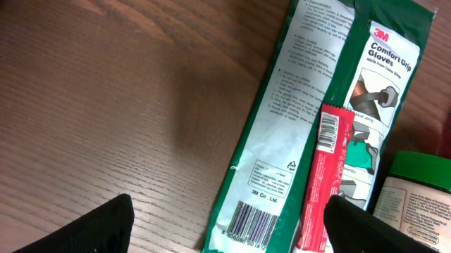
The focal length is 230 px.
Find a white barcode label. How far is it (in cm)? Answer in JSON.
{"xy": [329, 119], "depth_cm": 19.4}
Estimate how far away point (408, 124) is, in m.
0.225
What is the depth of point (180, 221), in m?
0.196
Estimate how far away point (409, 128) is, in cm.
22.5
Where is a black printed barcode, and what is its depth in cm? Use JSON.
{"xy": [252, 224], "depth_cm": 19.1}
